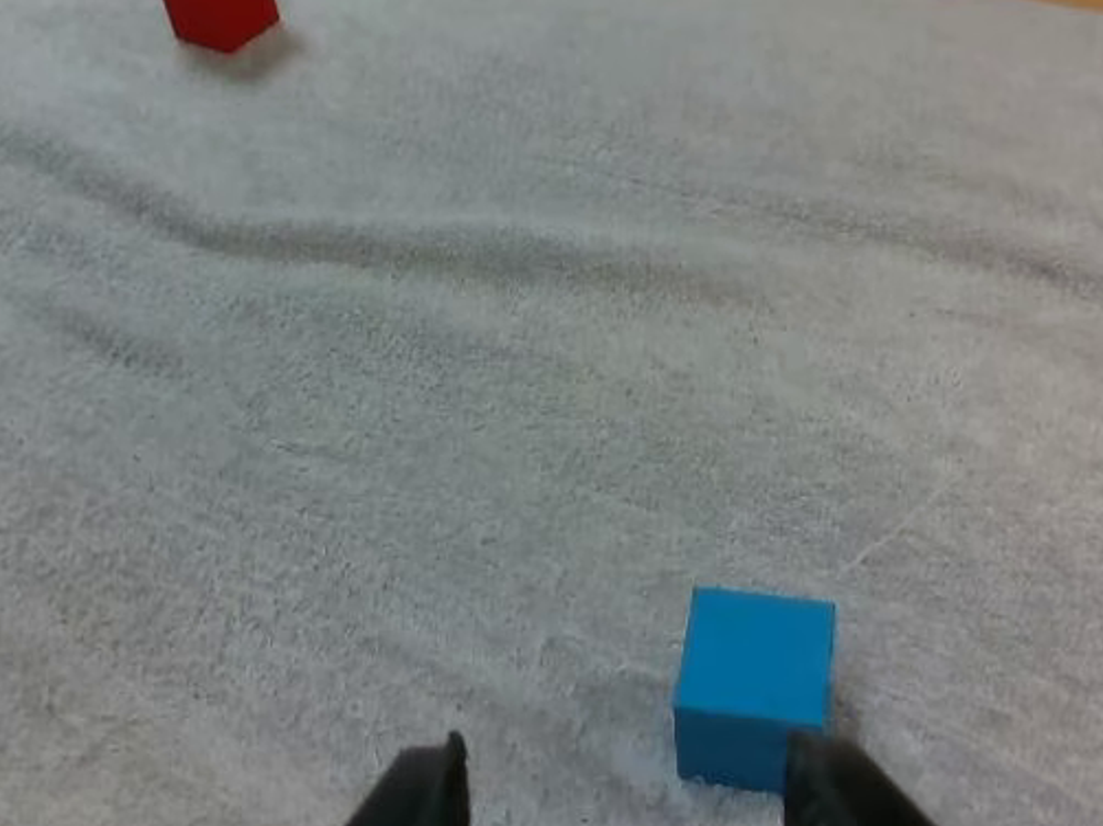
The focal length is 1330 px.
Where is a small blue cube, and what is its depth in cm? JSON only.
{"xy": [756, 651], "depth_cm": 36.4}
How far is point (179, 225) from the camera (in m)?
0.565
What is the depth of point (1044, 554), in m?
0.413
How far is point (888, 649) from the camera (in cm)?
39.5
